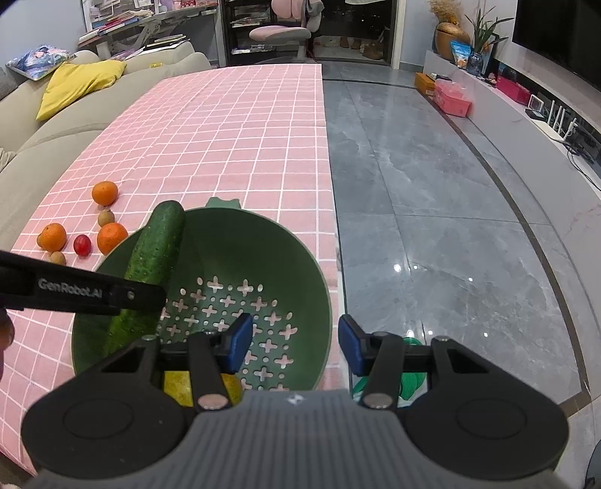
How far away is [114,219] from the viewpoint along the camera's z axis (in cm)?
33.9

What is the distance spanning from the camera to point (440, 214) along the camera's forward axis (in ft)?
3.059

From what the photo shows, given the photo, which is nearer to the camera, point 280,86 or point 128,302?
point 128,302

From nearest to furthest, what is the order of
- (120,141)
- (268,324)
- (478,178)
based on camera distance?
1. (268,324)
2. (120,141)
3. (478,178)

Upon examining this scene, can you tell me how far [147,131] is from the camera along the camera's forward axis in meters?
0.531

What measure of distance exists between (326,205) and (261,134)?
225 mm

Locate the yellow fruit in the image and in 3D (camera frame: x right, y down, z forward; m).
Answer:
(180, 388), at (-0.075, 0.086, 0.156)

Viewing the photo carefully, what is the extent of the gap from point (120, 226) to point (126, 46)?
194.7cm

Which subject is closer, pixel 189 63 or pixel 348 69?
pixel 189 63

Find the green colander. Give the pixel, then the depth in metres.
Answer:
(301, 260), 0.213 metres

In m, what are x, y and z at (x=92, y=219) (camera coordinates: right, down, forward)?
(-0.318, -0.053, 0.351)

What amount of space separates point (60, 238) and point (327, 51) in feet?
11.474

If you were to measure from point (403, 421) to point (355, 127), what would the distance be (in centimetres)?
149.5

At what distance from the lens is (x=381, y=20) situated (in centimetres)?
235.3

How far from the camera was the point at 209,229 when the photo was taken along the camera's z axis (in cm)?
24.4

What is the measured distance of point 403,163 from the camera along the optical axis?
113.5 cm

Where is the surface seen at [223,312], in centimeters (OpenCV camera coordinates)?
(-7.2, 5.6, 26.3)

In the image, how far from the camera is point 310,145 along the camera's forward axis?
1.467ft

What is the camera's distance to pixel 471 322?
0.667m
